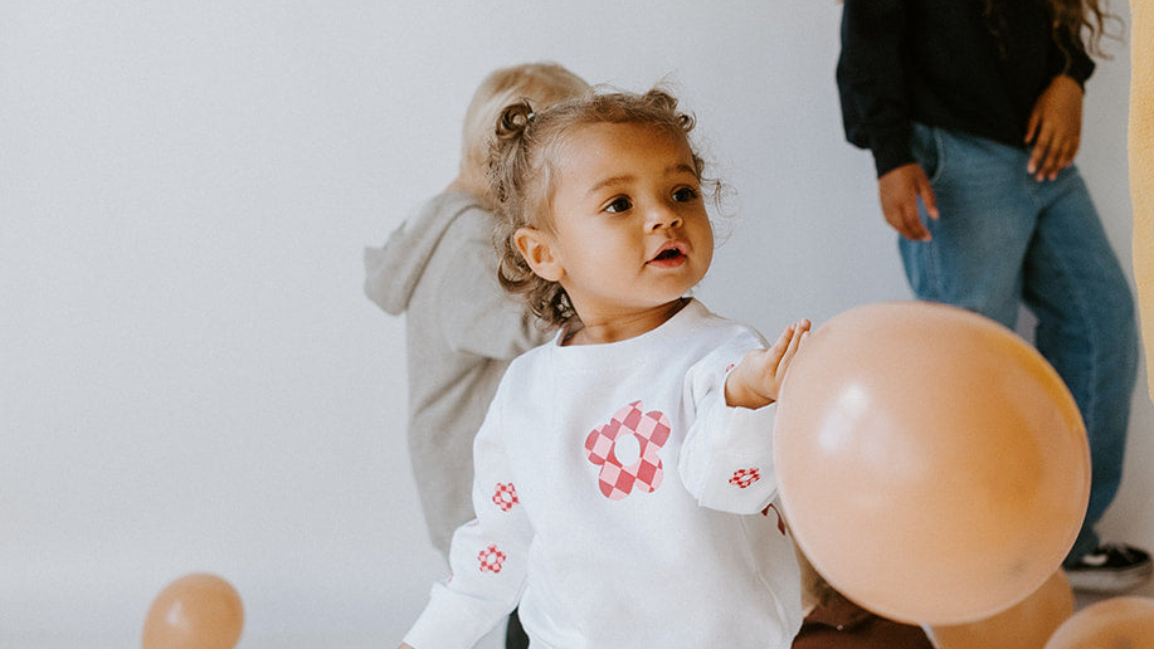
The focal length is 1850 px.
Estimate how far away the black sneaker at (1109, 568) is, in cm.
323.6
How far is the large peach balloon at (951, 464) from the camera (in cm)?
106.7
